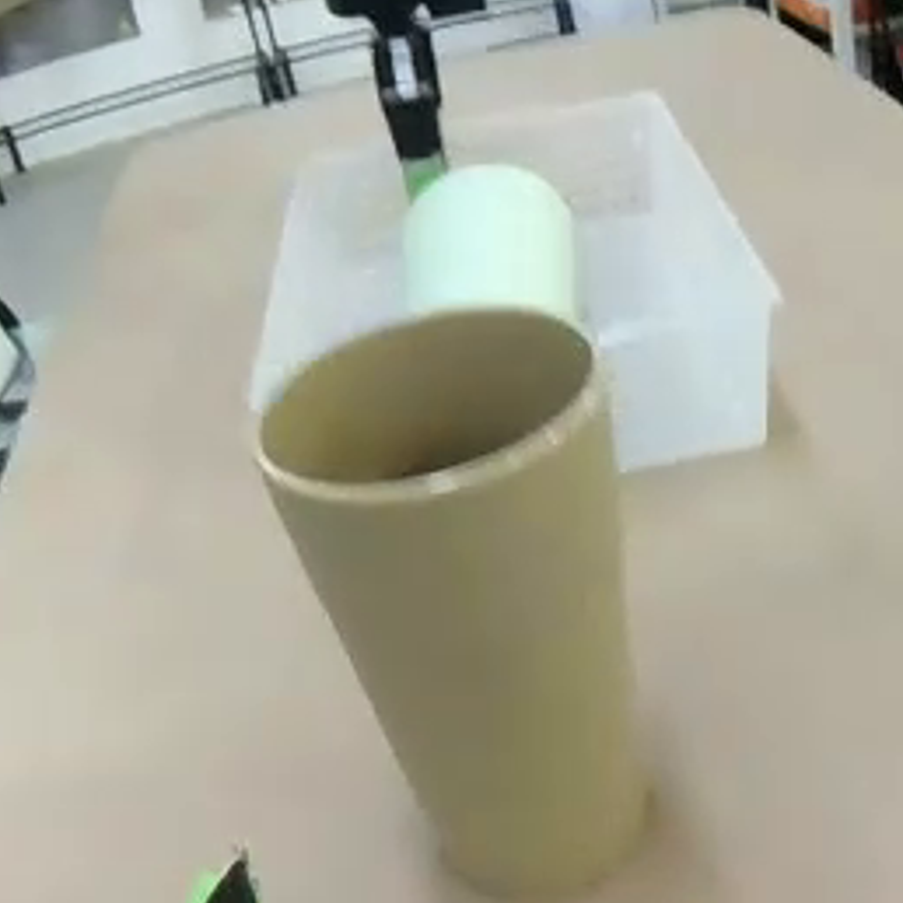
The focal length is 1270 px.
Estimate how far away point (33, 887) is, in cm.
39.0
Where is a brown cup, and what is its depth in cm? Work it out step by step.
Position in the image: (467, 617)
Endpoints: (333, 626), (624, 584)
Size in pixels = sqrt((624 - 333)**2 + (626 - 584)**2) = 294 px
Real size ~ 7.2 cm
Distance from the camera = focal length * real size / size in pixels = 1270 * 7.2 / 294 = 31.1 cm
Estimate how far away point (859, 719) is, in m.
0.40
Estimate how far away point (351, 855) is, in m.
0.39
